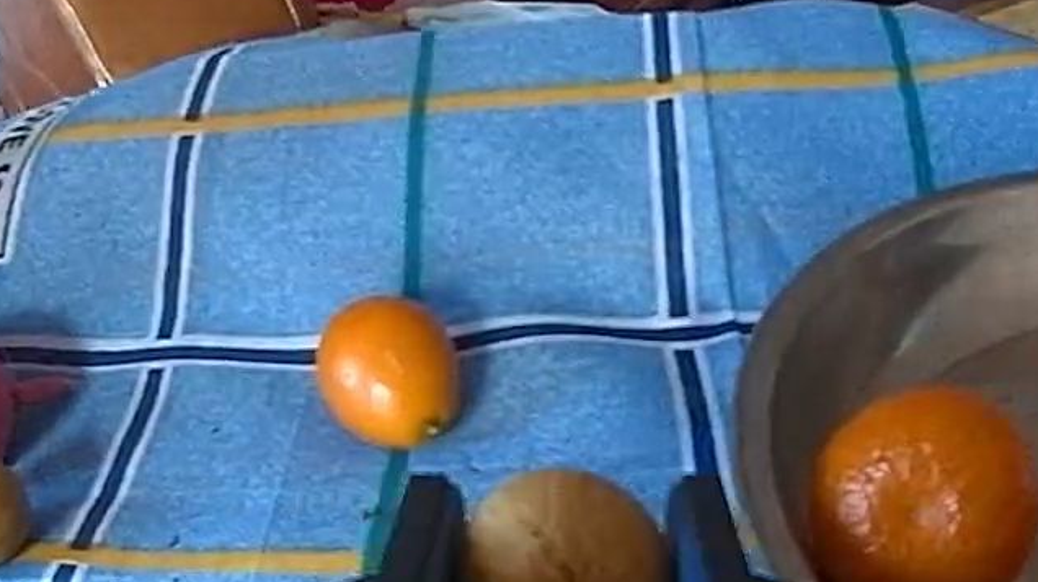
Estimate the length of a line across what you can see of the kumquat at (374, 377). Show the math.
Real size ≈ 3.5 cm
Opposite edges: (322, 395), (454, 351)
Apparent size = √((454 - 322)² + (395 - 351)²) = 139 px
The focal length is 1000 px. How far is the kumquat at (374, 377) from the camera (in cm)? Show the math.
Distance from the camera = focal length · real size / apparent size = 1000 · 3.5 / 139 = 25.2 cm
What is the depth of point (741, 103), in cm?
30.4
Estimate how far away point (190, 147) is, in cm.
31.2
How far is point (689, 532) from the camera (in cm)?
10.6
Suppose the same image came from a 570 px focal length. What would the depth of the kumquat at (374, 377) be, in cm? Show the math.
Distance from the camera = focal length · real size / apparent size = 570 · 3.5 / 139 = 14.4 cm
